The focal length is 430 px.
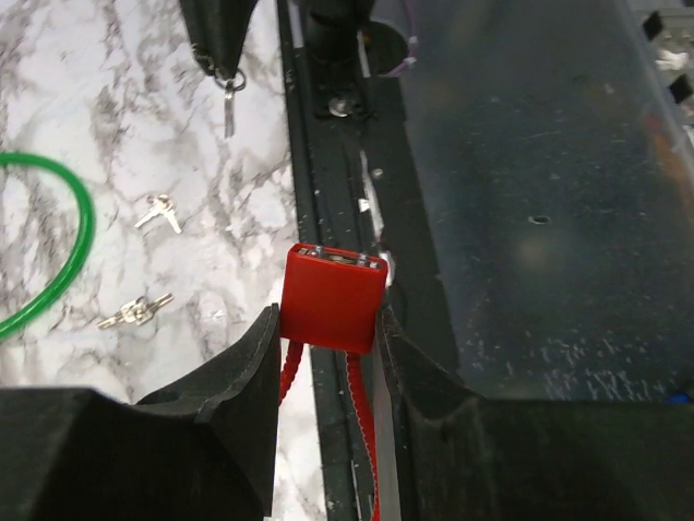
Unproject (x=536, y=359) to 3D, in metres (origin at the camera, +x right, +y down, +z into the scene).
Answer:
(0.200, 0.105, 0.445)

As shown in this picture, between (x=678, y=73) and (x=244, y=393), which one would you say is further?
(x=678, y=73)

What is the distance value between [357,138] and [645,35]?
0.469 metres

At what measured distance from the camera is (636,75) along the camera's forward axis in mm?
590

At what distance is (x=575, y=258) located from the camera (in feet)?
1.604

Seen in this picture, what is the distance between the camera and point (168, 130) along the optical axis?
1.616 ft

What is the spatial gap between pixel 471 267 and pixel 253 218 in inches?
9.67

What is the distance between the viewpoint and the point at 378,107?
529mm

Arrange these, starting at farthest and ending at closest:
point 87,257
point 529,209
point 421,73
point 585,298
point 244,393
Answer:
point 421,73
point 529,209
point 585,298
point 87,257
point 244,393

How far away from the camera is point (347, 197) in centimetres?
48.7

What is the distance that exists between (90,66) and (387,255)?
421mm

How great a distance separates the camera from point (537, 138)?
53.9cm

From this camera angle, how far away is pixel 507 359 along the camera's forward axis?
0.442 m

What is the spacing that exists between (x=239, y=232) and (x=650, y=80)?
0.596 m

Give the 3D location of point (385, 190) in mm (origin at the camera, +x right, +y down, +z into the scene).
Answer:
(45, -80, 493)

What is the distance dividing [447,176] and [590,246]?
18.6 cm

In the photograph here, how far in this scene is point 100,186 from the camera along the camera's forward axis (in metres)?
0.462

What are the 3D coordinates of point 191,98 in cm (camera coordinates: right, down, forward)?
(-18.5, -19.2, 50.9)

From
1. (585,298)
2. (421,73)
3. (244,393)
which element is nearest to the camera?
(244,393)

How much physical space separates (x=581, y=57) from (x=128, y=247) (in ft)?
2.077

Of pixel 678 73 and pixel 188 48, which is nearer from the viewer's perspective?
pixel 188 48

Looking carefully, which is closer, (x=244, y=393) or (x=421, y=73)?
(x=244, y=393)

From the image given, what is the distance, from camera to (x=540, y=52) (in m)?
0.586
